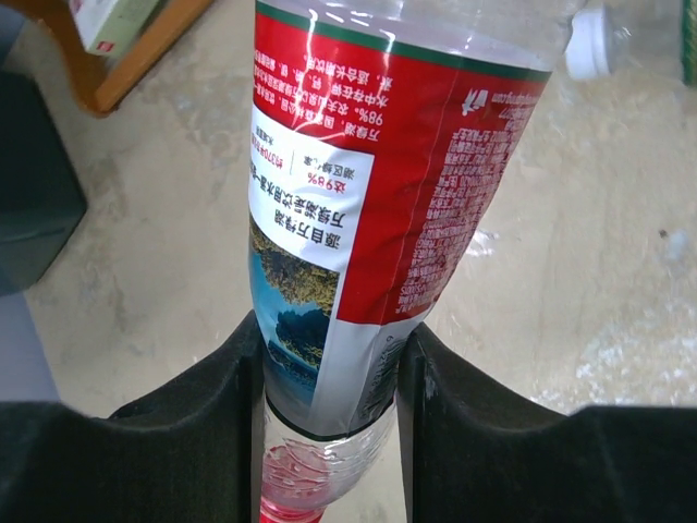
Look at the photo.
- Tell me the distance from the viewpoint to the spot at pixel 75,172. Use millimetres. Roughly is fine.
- 585 mm
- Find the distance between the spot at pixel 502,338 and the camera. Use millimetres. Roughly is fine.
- 308 mm
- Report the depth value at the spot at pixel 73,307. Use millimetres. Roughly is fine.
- 662 mm
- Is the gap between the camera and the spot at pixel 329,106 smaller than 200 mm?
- yes
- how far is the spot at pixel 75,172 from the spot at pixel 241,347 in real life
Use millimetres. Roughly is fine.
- 590 mm
